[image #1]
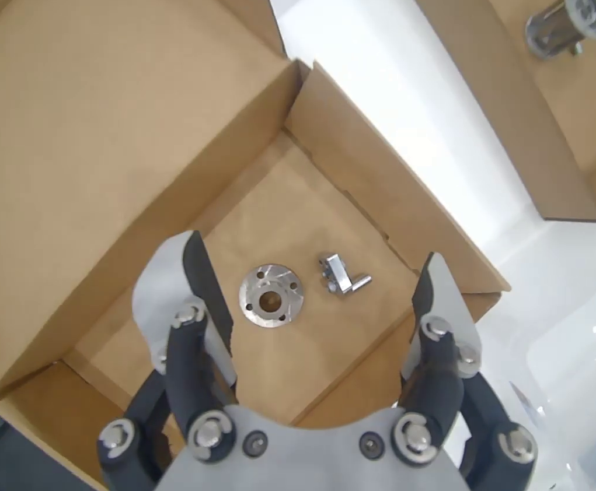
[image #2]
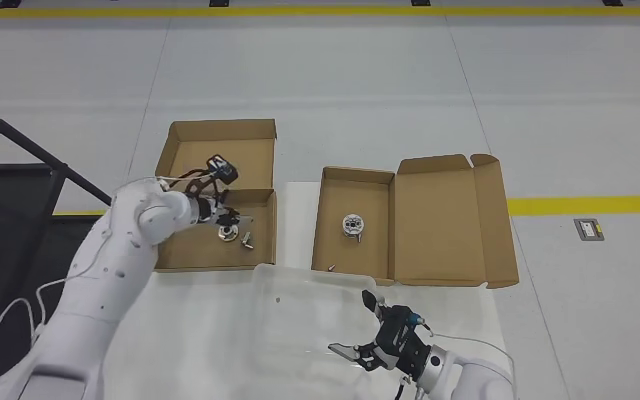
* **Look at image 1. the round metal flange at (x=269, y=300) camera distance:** 25 cm
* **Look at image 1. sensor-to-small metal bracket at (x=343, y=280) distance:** 24 cm
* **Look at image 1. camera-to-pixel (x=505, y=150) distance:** 25 cm
